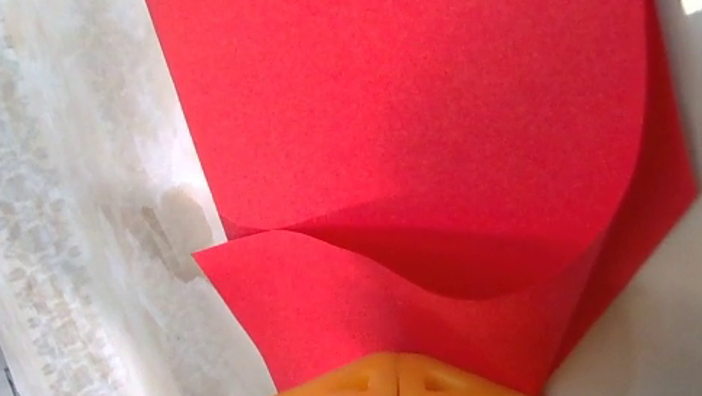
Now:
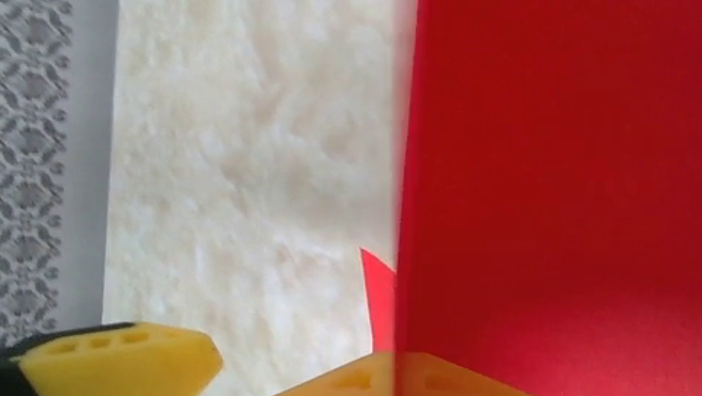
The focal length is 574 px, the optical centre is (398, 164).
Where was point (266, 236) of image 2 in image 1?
[20, 181]
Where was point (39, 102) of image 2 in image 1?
out of view
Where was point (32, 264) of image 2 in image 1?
out of view
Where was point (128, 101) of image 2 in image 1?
out of view
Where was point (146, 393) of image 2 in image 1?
out of view
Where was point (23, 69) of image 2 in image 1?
out of view
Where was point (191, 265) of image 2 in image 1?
out of view
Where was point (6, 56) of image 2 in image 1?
out of view
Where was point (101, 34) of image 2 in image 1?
out of view
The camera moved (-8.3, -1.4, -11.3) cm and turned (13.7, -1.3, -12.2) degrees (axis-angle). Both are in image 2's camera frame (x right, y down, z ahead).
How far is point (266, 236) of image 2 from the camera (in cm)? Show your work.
Same point in image 1: (20, 181)
Lens distortion: small
With the camera's turn undone = (20, 181) rotated by (-13.7, 1.3, 12.2) degrees = (22, 239)
Parallax in x = 22 - 266 = -244 px
Pixels from centre = 22 - 398 = -376 px
Depth = (focal length × move right - pixels from centre × move ahead) / parallax = (574 × (-8.3) - (-376) × (-11.3)) / (-244) = (-4764.2 - 4248.8) / (-244) = -9013 / (-244) = 36.9 cm
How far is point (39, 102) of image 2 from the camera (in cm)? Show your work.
Same point in image 1: out of view, so can't triangulate
Depth ≈ 59.9 cm
